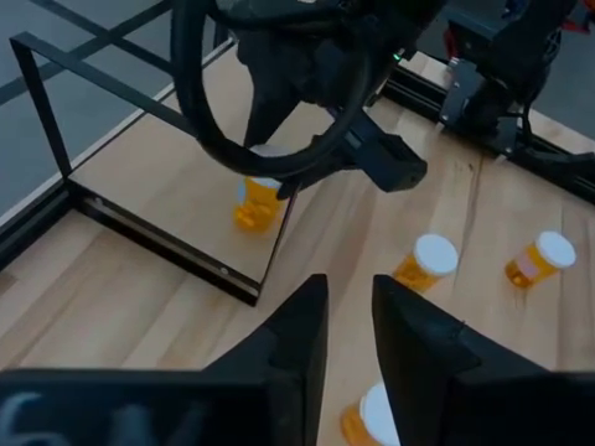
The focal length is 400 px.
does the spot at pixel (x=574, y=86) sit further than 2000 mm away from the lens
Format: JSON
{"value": true}
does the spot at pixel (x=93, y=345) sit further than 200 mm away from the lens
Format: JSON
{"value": true}
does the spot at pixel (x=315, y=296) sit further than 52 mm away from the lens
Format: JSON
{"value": true}
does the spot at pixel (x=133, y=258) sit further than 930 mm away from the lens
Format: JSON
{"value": false}
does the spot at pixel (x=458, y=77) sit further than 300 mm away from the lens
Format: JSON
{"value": true}
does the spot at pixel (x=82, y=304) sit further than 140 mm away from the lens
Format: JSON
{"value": true}
